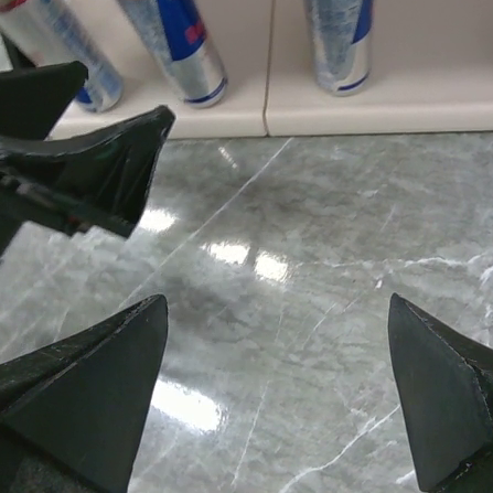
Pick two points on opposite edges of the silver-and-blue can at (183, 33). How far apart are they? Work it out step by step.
Real span ≈ 4.7 cm
Edges: (151, 54), (202, 22)
Apparent span = √((202 - 151)² + (54 - 22)²) = 60 px
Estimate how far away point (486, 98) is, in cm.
37.1
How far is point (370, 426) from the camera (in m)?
0.348
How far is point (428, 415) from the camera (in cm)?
10.3
